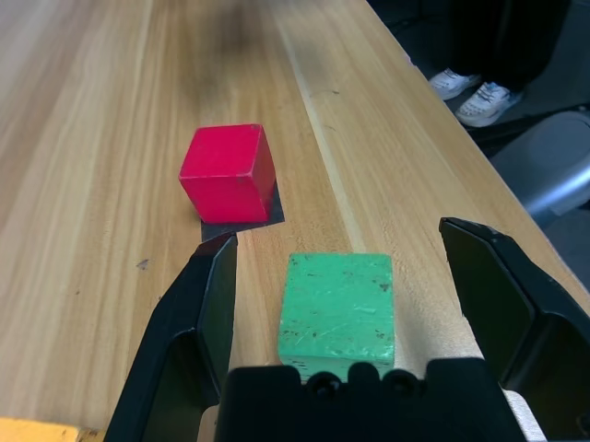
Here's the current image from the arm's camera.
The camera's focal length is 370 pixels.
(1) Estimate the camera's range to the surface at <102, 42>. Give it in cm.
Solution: about 39.2 centimetres
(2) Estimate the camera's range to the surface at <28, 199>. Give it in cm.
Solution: about 25.5 centimetres
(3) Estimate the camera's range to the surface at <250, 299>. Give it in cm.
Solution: about 18.3 centimetres
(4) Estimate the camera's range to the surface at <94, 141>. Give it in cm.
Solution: about 28.5 centimetres
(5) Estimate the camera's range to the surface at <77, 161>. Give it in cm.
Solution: about 27.3 centimetres
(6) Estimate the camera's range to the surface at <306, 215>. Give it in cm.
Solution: about 20.9 centimetres
